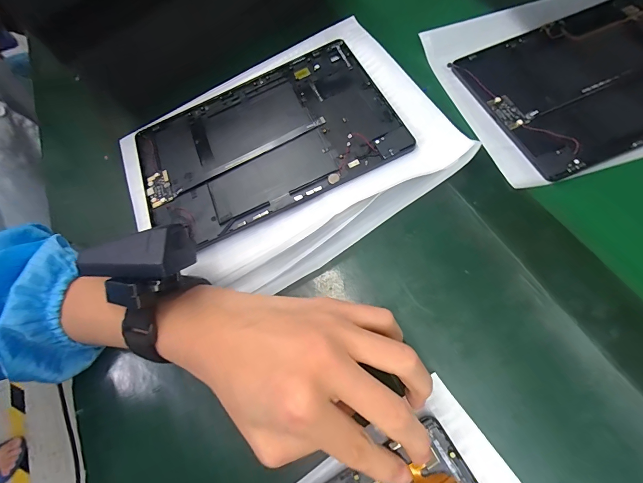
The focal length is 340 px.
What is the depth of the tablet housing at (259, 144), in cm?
31.8
